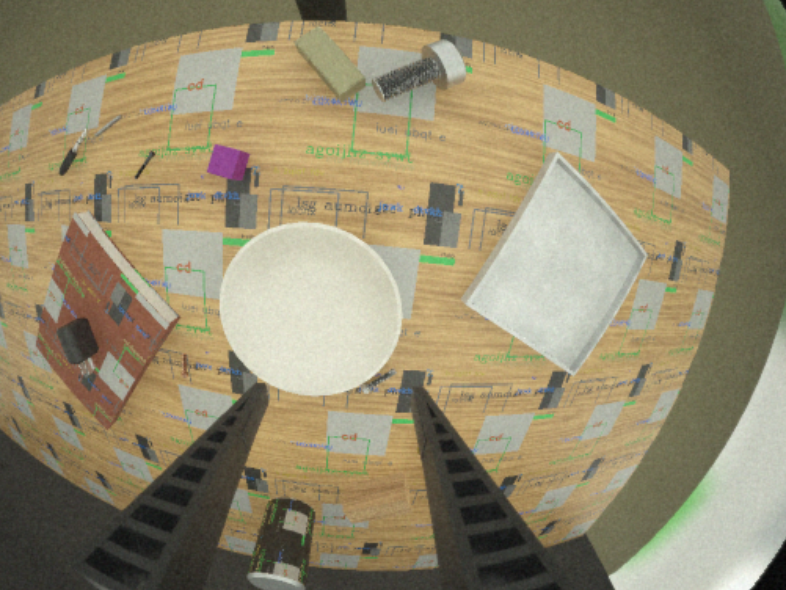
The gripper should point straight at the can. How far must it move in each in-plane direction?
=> Correction is 0.07 m left and 0.26 m down.
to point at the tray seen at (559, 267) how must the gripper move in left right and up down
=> 0.19 m right and 0.03 m up, roughly.
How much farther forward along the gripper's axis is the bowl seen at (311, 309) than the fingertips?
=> Approx. 0.12 m.
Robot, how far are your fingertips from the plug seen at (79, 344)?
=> The gap is 0.29 m.
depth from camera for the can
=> Looks like 0.25 m.
